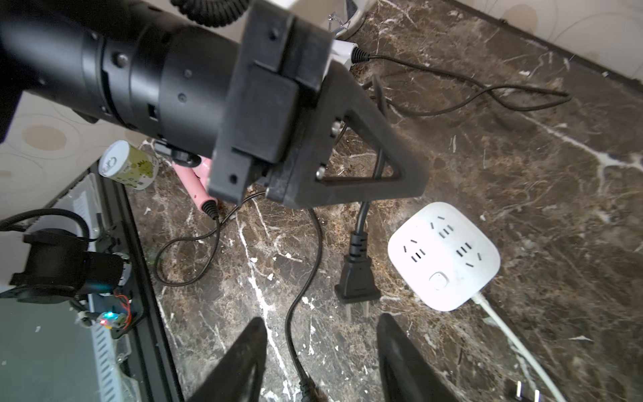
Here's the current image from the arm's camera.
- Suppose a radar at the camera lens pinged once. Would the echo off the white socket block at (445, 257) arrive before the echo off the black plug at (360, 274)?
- No
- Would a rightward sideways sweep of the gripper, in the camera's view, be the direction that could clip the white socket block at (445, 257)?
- Yes
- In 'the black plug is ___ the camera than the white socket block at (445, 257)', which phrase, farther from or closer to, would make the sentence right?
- Closer to
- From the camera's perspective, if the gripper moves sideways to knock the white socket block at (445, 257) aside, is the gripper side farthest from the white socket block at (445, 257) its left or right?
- Left
